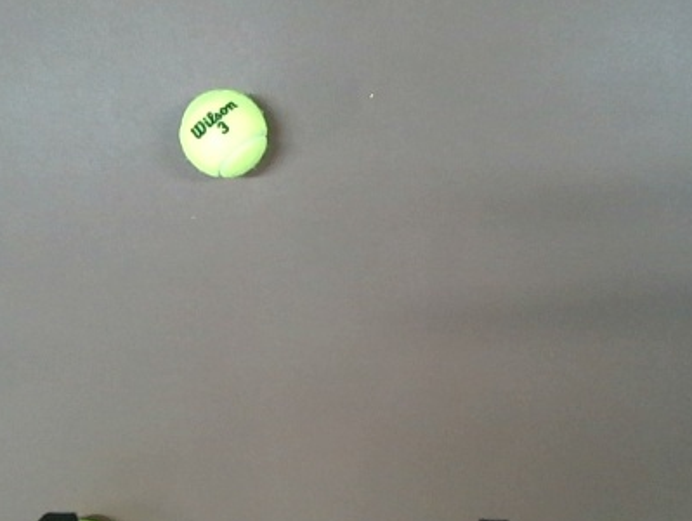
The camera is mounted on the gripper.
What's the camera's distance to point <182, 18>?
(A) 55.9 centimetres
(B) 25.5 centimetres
(A) 55.9 centimetres
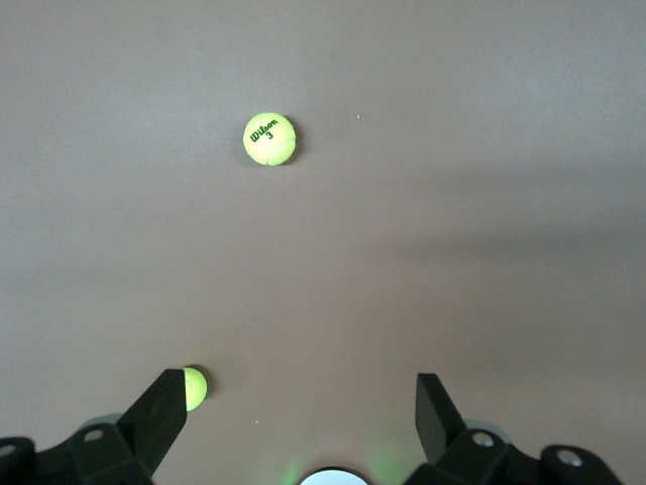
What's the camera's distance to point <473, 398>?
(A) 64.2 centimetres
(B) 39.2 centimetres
(A) 64.2 centimetres
